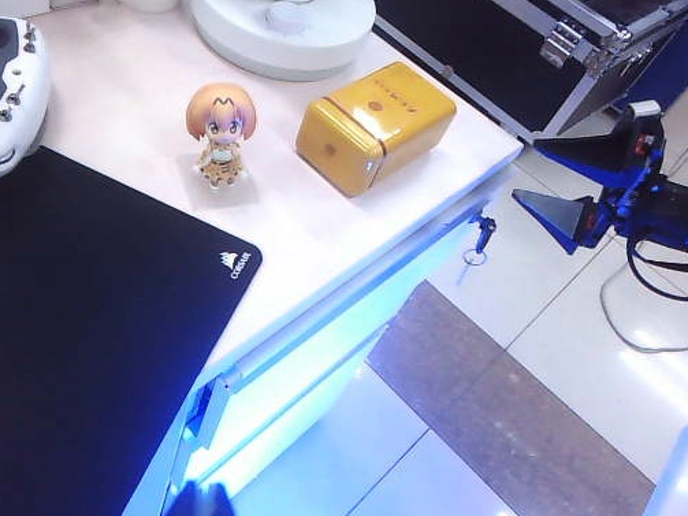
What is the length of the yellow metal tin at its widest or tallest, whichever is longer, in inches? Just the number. 5.6
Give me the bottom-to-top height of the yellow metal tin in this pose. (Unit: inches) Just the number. 2.4
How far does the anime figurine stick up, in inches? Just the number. 3.8
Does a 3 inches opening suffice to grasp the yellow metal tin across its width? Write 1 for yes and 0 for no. 0
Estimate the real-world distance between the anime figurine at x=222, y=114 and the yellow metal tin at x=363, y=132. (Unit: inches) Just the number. 5.4
